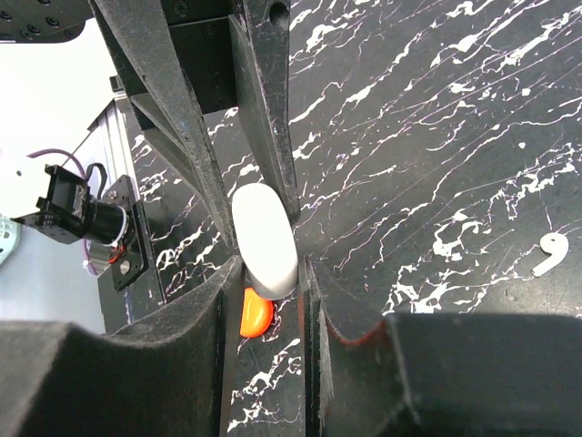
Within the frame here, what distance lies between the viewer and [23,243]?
0.78m

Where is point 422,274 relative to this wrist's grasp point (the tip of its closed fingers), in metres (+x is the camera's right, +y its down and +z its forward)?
(0.117, 0.027, 0.148)

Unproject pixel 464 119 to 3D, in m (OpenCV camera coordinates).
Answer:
(0.154, -0.091, 0.316)

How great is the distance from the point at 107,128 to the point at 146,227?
0.30 metres

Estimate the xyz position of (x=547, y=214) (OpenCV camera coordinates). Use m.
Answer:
(0.189, -0.006, 0.261)

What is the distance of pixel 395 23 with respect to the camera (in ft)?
1.28

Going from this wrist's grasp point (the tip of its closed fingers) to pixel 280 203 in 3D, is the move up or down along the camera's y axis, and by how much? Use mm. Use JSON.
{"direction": "up", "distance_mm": 24}

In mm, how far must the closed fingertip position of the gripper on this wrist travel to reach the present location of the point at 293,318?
217

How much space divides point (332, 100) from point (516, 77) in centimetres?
18.0

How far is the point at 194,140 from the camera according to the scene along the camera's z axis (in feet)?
0.43

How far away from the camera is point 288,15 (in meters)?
0.13

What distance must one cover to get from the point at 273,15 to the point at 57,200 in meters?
0.43

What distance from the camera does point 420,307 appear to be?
0.29m

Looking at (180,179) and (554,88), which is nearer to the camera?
(554,88)

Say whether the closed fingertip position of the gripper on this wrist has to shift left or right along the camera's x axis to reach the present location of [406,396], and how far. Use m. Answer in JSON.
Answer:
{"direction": "right", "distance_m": 0.019}

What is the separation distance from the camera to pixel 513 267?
263 mm

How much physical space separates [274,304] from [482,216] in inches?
8.27

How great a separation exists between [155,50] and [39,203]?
1.329 ft

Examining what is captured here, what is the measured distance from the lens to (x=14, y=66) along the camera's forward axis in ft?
1.97

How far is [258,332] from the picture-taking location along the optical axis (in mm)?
353

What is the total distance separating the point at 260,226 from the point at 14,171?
1.362 feet

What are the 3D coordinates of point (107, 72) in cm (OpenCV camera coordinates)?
(-34.5, -28.0, 66.5)

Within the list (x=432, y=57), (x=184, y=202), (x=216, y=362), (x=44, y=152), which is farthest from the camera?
(x=44, y=152)

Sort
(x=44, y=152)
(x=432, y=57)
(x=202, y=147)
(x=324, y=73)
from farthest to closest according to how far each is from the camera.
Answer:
(x=44, y=152)
(x=324, y=73)
(x=432, y=57)
(x=202, y=147)

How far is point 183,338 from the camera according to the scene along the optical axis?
0.205ft

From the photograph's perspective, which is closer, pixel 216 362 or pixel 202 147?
pixel 216 362
